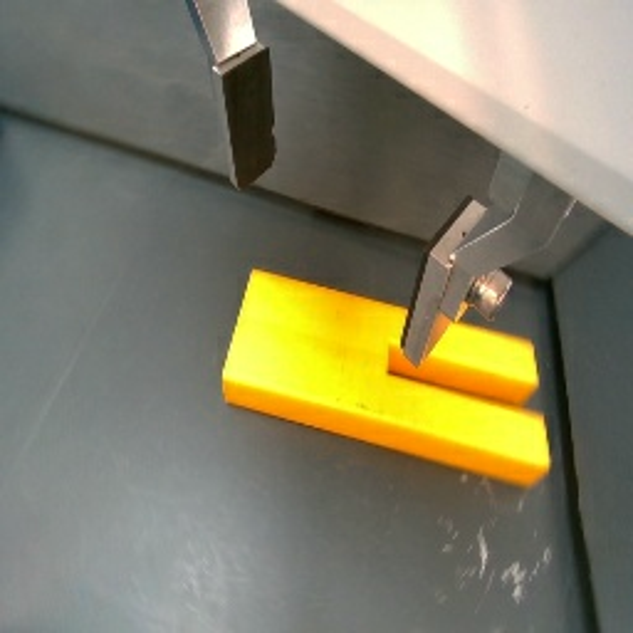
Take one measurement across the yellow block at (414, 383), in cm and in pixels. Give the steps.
Physical size ≈ 14.8 cm
Opposite edges: (236, 333), (543, 420)
Apparent size = √((543 - 236)² + (420 - 333)²) = 319 px
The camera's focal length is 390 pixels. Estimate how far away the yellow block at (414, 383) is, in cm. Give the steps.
Distance = focal length × physical size / apparent size = 390 × 14.8 / 319 = 18.1 cm
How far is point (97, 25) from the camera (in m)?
0.257
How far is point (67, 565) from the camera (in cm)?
15.4
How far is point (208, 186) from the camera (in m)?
0.263
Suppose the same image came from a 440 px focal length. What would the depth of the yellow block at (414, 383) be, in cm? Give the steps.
Distance = focal length × physical size / apparent size = 440 × 14.8 / 319 = 20.4 cm
